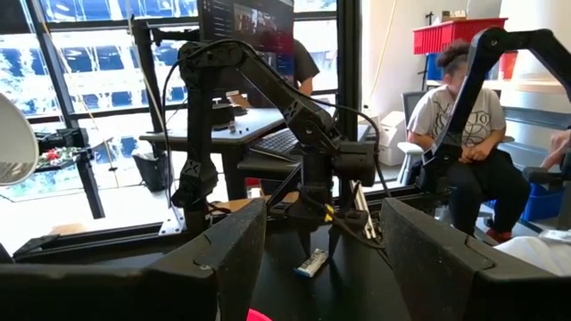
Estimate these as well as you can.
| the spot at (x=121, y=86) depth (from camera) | 9.9 ft |
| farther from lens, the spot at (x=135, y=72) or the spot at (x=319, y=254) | The spot at (x=135, y=72) |
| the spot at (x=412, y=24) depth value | 9.7 ft |
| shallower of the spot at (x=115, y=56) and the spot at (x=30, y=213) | The spot at (x=30, y=213) |
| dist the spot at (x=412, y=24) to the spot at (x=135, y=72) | 9.6 ft |
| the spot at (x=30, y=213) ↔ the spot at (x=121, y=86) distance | 4.7 ft |
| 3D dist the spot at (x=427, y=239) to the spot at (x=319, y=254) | 1.7 ft |
